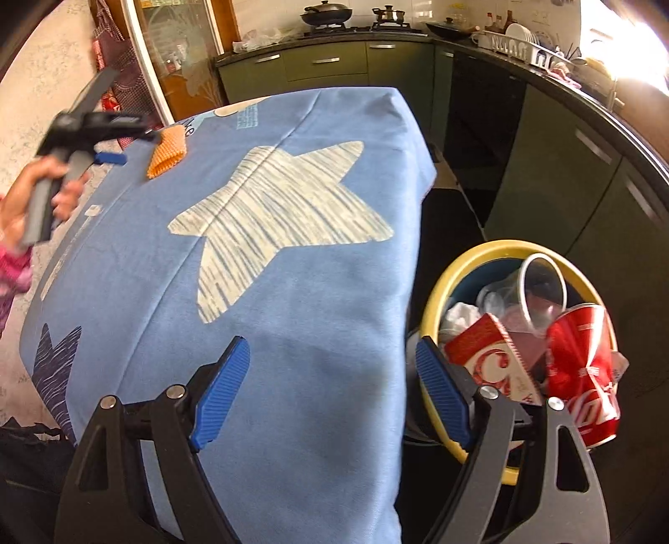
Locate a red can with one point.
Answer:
(581,364)

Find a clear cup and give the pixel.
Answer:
(540, 288)

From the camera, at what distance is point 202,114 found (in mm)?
379

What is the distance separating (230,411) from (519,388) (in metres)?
0.197

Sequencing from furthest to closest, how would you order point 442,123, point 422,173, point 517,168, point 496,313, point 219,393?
point 442,123 > point 517,168 > point 422,173 > point 496,313 > point 219,393

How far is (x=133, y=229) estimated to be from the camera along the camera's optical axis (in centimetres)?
23.6

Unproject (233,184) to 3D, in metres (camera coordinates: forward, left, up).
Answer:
(0.242, 0.101, 0.093)

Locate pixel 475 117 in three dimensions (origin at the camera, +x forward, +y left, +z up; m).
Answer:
(0.805, -0.600, 0.657)

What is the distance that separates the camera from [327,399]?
12.0 cm

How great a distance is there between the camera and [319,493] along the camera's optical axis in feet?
0.303

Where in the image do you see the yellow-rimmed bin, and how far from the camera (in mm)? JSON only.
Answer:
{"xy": [439, 293], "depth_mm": 197}

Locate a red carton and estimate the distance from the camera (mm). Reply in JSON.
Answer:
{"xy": [485, 355], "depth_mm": 170}

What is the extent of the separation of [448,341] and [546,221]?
61.5 centimetres

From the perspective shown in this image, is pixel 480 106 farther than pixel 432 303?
Yes

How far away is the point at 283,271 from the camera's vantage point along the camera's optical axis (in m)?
0.171

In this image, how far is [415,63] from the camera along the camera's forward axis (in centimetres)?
102.8

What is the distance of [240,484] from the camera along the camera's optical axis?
0.315ft

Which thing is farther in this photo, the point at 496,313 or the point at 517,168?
the point at 517,168

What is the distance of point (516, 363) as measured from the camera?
0.491ft

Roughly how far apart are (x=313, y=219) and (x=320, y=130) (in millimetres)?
165

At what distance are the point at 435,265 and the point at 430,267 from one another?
0.082 ft
